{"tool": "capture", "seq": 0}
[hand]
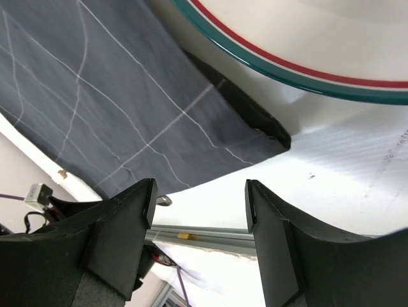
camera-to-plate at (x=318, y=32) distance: 0.097 meters
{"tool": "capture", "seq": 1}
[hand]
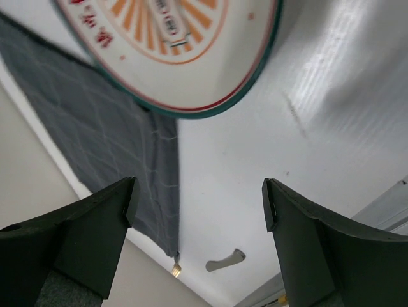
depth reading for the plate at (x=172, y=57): 0.191 meters
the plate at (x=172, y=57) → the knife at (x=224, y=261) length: 0.372 meters
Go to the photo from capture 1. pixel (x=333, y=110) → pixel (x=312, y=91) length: 0.017 meters
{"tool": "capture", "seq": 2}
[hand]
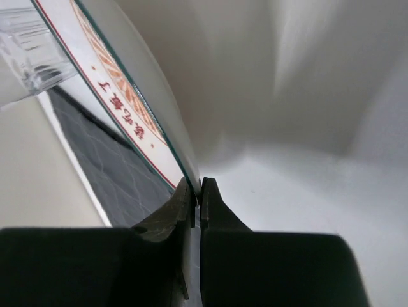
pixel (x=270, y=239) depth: 0.032 meters
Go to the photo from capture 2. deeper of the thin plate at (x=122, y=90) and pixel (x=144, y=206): Pixel (x=144, y=206)
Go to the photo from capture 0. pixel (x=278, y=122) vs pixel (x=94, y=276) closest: Pixel (x=94, y=276)
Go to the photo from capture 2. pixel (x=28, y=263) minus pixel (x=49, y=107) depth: -0.489 meters
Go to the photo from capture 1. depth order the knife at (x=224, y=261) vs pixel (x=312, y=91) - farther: The knife at (x=224, y=261)
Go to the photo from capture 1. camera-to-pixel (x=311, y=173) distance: 0.195 meters
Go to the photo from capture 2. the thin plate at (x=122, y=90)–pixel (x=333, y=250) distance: 0.192 meters
